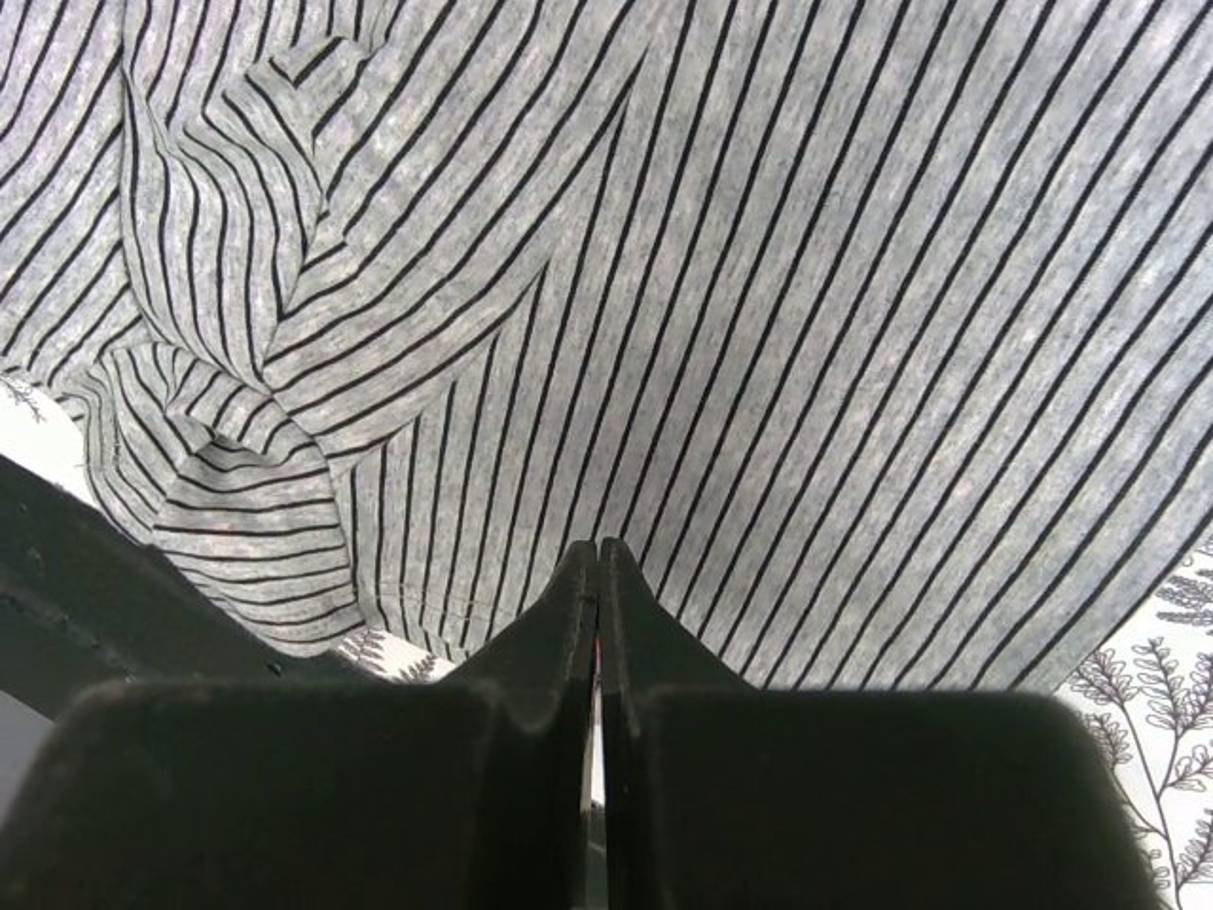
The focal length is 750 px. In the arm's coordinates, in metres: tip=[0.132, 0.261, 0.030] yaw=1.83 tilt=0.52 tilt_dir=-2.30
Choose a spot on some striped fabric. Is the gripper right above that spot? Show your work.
Striped fabric: pixel (810, 298)
Spot straight below the gripper: (620, 525)
Error right in the picture: about 0.034 m
Error up in the picture: about 0.051 m
Picture right, in the arm's axes = (cos(yaw), sin(yaw)) = (cos(1.83), sin(1.83)) = (-0.256, 0.967)
Picture up, in the arm's axes = (-sin(yaw), cos(yaw)) = (-0.967, -0.256)
Move = error right * picture right + error up * picture up = 0.034 * (-0.256, 0.967) + 0.051 * (-0.967, -0.256) = (-0.058, 0.020) m
New position = tip + move = (0.132, 0.261) + (-0.058, 0.020) = (0.074, 0.281) m
Length of the move = sqrt((-0.058)^2 + 0.020^2) = 0.061 m
Lined up (within 0.02 m)? 0.061 >= 0.02, so no
